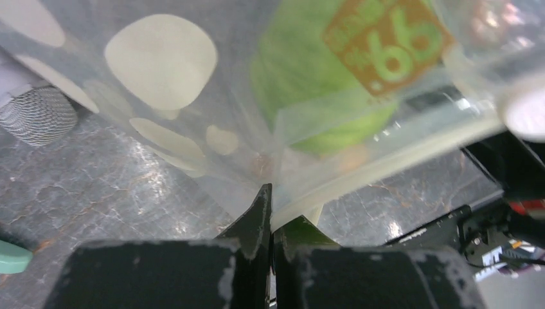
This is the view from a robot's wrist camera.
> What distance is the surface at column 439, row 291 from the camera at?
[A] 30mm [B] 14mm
A
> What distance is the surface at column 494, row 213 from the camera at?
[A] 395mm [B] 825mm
A
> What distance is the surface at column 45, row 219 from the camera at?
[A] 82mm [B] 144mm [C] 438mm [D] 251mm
D
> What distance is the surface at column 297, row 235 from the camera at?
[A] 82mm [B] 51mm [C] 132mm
A
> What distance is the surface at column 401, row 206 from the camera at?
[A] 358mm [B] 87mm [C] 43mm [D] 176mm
A
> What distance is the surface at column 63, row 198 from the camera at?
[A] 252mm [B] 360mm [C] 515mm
A
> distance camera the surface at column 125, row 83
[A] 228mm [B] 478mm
A
